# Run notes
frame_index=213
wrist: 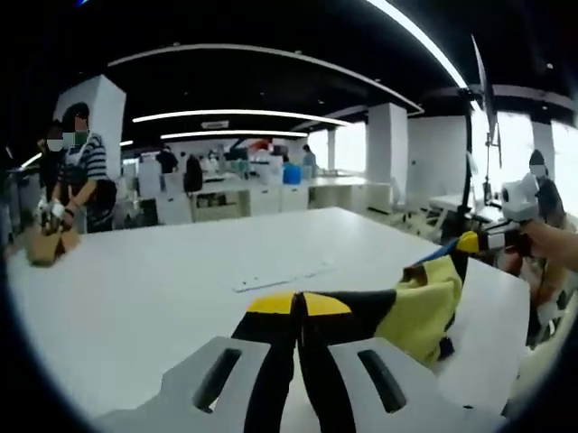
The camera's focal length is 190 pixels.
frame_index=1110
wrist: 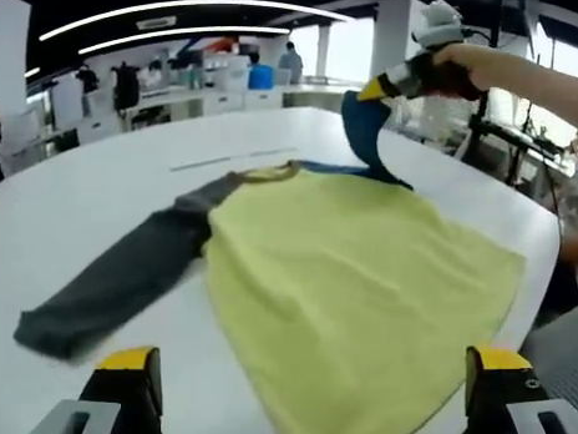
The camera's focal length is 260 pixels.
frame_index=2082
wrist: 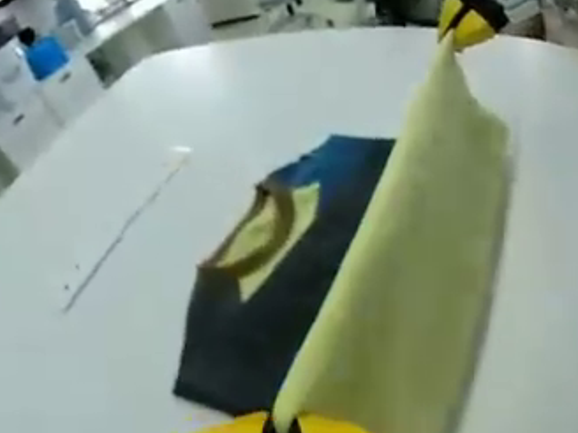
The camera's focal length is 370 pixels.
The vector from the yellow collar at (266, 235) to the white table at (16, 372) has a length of 0.37 m.
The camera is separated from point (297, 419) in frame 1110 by 0.14 m.
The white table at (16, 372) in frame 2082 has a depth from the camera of 0.35 m.
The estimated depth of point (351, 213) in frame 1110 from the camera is 0.35 m.
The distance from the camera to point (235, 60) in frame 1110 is 2.15 m.
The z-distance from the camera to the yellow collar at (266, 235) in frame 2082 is 0.37 m.
